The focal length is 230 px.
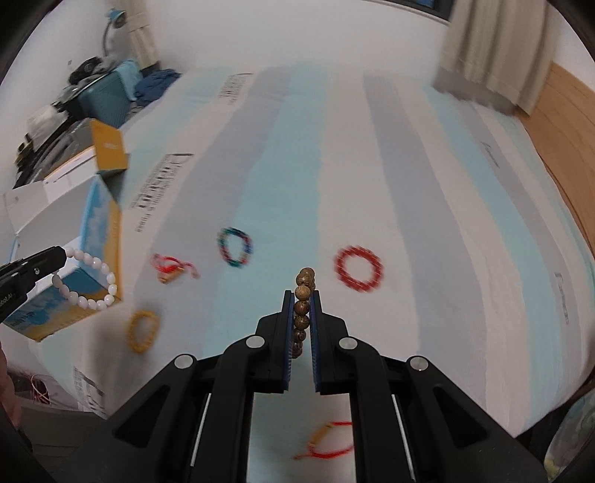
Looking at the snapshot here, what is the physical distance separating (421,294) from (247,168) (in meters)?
0.420

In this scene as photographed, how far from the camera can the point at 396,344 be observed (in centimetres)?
27.6

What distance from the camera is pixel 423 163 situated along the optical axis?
1.689 feet

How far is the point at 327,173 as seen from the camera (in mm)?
470

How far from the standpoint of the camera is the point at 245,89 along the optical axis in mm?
729

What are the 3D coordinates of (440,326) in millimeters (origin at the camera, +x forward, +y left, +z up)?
(287, -208, -128)

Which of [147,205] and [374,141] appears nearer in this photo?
[147,205]

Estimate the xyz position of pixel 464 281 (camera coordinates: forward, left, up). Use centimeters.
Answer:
(32.7, -28.4, -7.0)

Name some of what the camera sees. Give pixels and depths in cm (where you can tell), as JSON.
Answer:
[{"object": "striped bedsheet", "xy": [372, 167], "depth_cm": 49.0}, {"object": "brown wooden bead bracelet", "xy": [302, 308]}]

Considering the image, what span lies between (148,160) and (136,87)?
69.3 centimetres

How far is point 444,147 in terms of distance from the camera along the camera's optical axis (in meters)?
0.571

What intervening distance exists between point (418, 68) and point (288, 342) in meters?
1.248

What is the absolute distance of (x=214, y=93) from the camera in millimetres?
728

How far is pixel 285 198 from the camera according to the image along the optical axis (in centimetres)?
42.3

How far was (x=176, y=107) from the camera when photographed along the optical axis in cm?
68.8

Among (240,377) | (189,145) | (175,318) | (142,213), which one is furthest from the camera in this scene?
(189,145)

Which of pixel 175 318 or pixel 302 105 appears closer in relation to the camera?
pixel 175 318

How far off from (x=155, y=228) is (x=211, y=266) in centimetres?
15.7
